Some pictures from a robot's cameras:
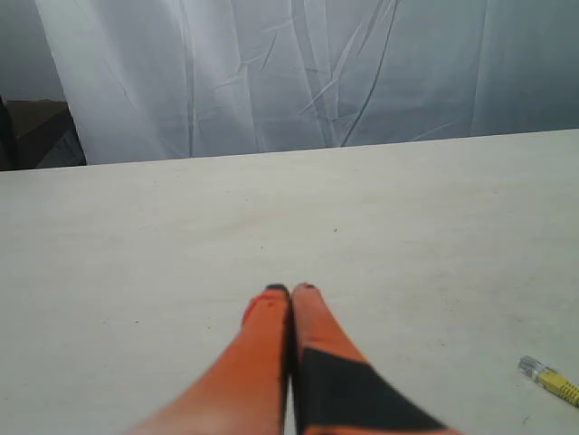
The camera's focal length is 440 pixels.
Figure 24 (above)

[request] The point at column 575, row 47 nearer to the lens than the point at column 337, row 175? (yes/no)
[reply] No.
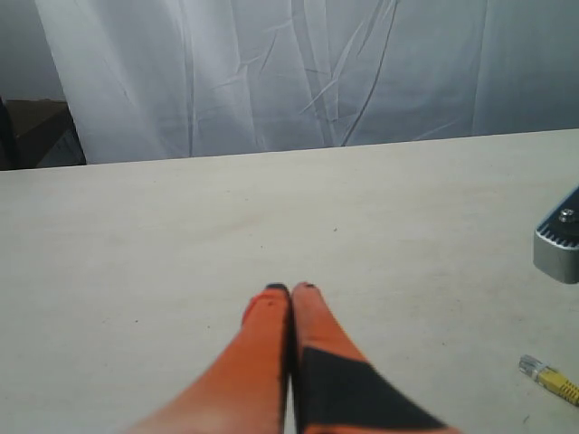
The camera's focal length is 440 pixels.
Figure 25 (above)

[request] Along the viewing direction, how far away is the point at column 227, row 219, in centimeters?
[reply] 54 cm.
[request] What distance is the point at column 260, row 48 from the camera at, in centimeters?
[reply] 76 cm.
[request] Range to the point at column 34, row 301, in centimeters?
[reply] 43 cm.
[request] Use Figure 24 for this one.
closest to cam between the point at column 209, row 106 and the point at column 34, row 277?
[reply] The point at column 34, row 277.
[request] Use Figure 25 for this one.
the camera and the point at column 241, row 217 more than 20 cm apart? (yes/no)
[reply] Yes.
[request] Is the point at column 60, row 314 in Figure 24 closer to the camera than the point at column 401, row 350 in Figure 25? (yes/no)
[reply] No.
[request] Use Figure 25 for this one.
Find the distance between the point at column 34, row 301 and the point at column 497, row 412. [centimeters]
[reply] 41 cm.
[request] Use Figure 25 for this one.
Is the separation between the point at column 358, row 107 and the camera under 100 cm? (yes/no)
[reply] Yes.
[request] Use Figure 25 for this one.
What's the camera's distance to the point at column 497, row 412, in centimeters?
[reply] 30 cm.
